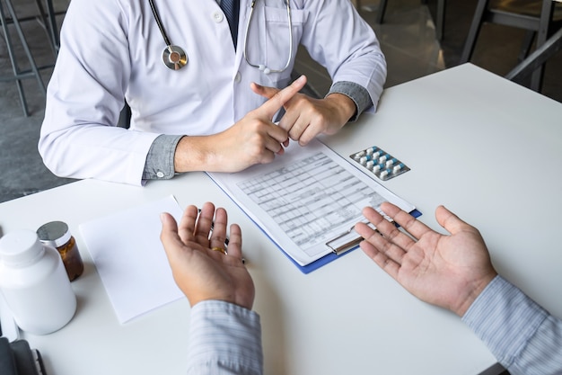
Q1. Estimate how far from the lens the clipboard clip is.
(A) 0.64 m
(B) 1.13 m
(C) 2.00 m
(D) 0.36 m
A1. B

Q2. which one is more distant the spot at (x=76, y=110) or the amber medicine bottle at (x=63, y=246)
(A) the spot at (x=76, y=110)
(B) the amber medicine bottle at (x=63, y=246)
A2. A

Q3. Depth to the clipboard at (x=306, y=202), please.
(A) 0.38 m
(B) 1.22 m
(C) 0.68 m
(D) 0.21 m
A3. B

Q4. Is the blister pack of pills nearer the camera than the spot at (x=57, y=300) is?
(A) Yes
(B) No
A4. B

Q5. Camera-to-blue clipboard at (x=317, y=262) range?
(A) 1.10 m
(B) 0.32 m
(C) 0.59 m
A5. A

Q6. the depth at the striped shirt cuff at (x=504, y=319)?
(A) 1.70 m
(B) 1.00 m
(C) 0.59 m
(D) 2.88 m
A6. B

